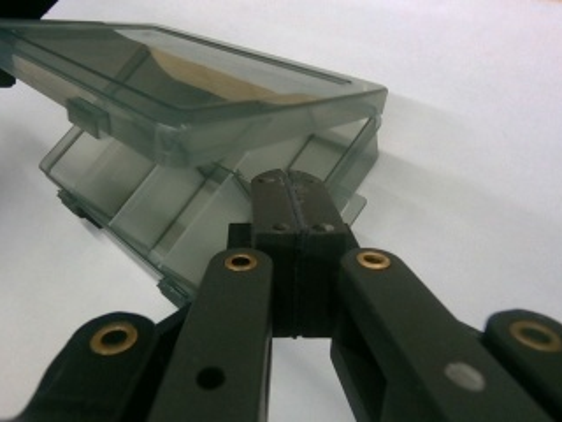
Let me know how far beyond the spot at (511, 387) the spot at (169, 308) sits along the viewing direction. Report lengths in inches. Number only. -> 6.9
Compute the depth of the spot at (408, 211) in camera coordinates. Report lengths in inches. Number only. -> 8.3
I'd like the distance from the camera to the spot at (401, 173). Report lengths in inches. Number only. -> 8.7
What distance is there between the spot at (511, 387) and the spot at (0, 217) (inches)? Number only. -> 15.0
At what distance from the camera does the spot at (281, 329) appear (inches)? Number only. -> 3.4
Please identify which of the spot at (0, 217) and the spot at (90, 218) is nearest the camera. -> spot at (90, 218)
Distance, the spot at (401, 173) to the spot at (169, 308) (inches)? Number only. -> 6.2
